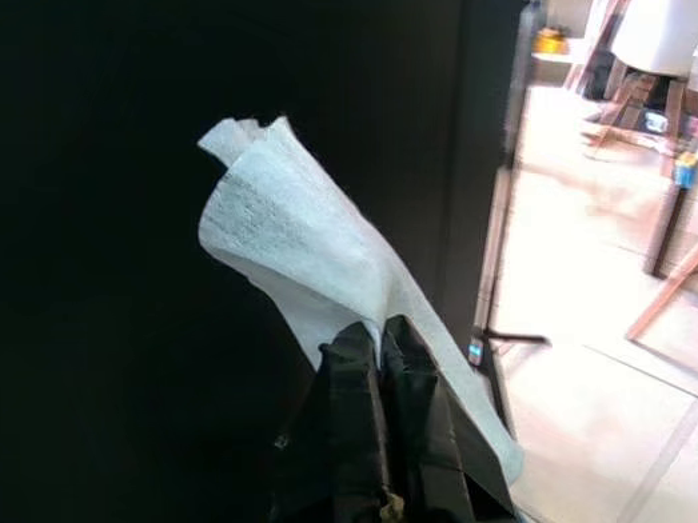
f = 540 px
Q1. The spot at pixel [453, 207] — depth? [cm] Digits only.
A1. 82.9

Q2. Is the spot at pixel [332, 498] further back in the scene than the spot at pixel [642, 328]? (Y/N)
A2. N

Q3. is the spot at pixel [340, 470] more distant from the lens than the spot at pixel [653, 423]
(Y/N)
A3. N

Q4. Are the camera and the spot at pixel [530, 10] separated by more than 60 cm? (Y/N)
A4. Y

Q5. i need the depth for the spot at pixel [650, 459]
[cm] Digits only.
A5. 101.5

